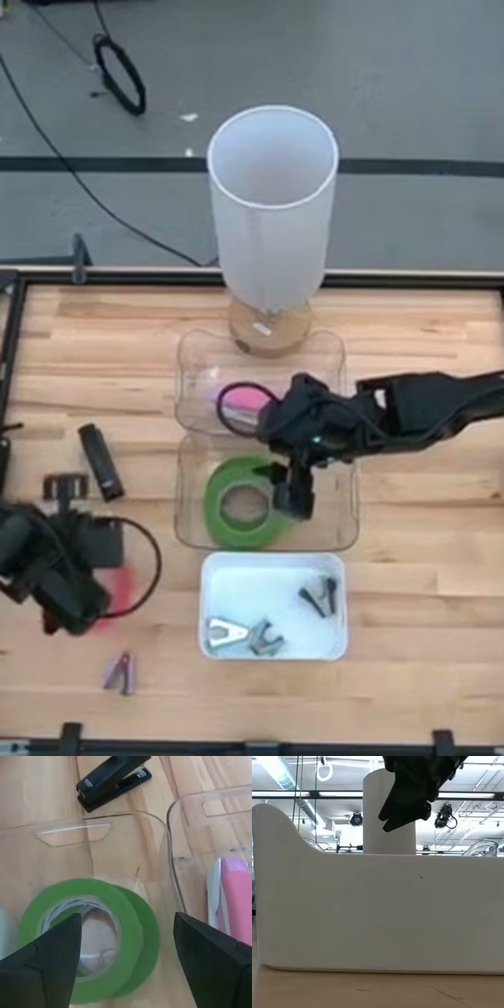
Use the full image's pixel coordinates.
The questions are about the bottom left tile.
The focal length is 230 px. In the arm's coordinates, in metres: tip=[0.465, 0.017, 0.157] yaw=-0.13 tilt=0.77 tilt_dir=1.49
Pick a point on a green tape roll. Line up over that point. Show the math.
Green tape roll: pixel (89, 934)
Where the gripper would land: (123, 953)
Error right in the image ≈ -0.041 m
Error up in the image ≈ 0.025 m
Image right, in the arm's axes = (cos(yaw), sin(yaw)) = (cos(-0.13), sin(-0.13)) = (0.992, -0.130)
Image up, in the arm's axes = (-sin(yaw), cos(yaw)) = (0.130, 0.992)
Move = error right * image right + error up * image up = -0.041 * (0.992, -0.130) + 0.025 * (0.130, 0.992) = (-0.037, 0.030) m
New position = tip + move = (0.465, 0.017) + (-0.037, 0.030) = (0.428, 0.047) m
Distance to move = sqrt((-0.037)^2 + 0.030^2) = 0.048 m
Lined up before moving (within 0.02 m)? 0.048 >= 0.02, so no
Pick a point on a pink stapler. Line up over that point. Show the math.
Pink stapler: pixel (243, 907)
Where the gripper would land: (123, 953)
Error right in the image ≈ 0.117 m
Error up in the image ≈ 0.040 m
Image right, in the arm's axes = (cos(yaw), sin(yaw)) = (cos(-0.13), sin(-0.13)) = (0.992, -0.130)
Image up, in the arm's axes = (-sin(yaw), cos(yaw)) = (0.130, 0.992)
Move = error right * image right + error up * image up = 0.117 * (0.992, -0.130) + 0.040 * (0.130, 0.992) = (0.121, 0.024) m
New position = tip + move = (0.465, 0.017) + (0.121, 0.024) = (0.586, 0.041) m
Distance to move = sqrt(0.121^2 + 0.024^2) = 0.123 m
Lined up before moving (within 0.02 m)? 0.123 >= 0.02, so no
